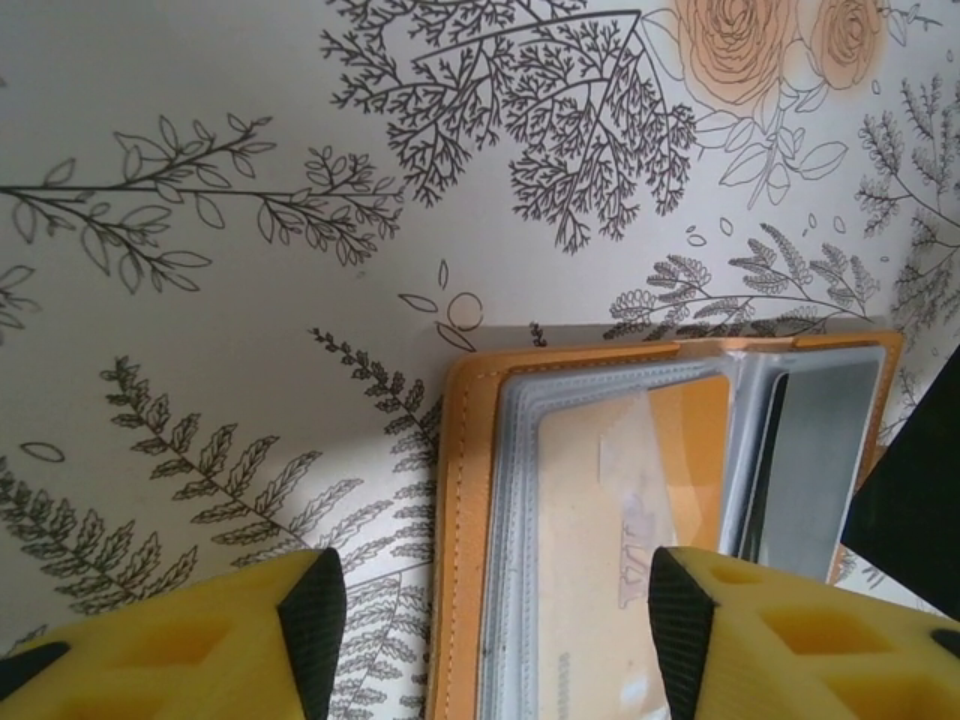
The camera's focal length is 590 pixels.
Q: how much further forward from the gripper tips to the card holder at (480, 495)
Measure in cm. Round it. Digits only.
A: 2
